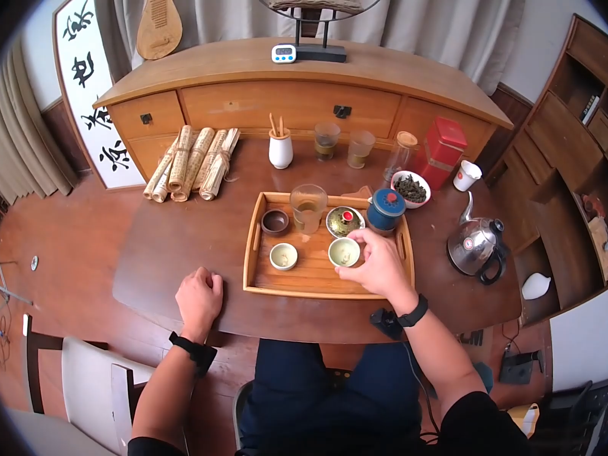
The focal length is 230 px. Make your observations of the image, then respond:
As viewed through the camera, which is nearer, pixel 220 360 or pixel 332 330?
pixel 332 330

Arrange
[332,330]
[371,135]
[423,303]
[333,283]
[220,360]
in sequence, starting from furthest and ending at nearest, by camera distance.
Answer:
[220,360] → [371,135] → [333,283] → [332,330] → [423,303]

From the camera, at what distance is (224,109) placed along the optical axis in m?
0.66

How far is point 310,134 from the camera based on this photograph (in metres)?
0.75

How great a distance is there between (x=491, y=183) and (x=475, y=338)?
1.19 m

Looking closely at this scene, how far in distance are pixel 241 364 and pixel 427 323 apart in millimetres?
901

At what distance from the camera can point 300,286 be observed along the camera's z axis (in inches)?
18.72

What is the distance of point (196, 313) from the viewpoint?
392 mm

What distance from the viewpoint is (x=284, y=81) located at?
559 millimetres

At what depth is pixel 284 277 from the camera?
48.9 cm

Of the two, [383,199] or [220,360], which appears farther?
[220,360]

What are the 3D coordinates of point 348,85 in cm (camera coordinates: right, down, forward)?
(11.8, -39.5, 55.5)

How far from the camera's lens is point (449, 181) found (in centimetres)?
66.3

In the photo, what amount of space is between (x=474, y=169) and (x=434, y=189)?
16.5 centimetres

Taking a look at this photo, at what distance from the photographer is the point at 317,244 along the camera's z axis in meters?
0.53

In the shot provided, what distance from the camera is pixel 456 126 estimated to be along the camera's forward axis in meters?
0.52

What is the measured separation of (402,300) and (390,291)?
0.03 meters

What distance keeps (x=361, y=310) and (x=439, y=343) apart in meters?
0.18

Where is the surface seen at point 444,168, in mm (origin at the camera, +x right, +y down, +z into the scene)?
(401, -174, 572)

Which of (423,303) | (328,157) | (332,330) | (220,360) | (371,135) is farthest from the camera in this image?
(220,360)

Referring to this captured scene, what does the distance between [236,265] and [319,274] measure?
0.594 feet

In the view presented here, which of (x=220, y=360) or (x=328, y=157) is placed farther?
(x=220, y=360)

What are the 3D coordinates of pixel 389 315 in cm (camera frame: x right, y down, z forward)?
(14.7, 15.2, 36.6)
